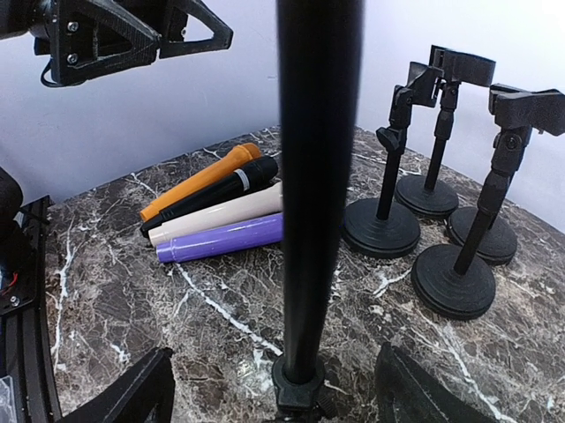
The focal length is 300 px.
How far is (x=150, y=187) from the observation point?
0.511m

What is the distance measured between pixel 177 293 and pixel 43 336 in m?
0.177

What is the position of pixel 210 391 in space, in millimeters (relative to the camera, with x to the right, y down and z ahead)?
(-56, 157, 228)

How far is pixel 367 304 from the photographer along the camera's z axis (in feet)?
0.980

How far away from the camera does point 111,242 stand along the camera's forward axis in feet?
1.285

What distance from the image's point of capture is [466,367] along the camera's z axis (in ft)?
0.734

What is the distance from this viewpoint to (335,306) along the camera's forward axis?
301 mm

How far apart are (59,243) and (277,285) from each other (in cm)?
34.8

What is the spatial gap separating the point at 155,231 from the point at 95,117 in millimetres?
320

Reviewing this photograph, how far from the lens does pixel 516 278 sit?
29.9cm

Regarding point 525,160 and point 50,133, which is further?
point 50,133

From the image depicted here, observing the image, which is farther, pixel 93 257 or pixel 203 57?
pixel 203 57

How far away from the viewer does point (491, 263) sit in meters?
0.319

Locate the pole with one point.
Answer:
(318, 175)

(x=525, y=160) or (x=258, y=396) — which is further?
(x=525, y=160)

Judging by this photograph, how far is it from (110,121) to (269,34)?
415 mm

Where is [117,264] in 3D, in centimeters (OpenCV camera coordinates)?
(-20.5, 6.9, 35.6)

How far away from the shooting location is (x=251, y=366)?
0.250 metres
